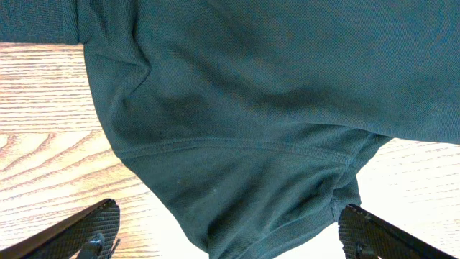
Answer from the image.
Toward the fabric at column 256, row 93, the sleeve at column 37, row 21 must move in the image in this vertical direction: down.
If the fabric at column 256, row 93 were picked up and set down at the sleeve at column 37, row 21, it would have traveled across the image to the left.
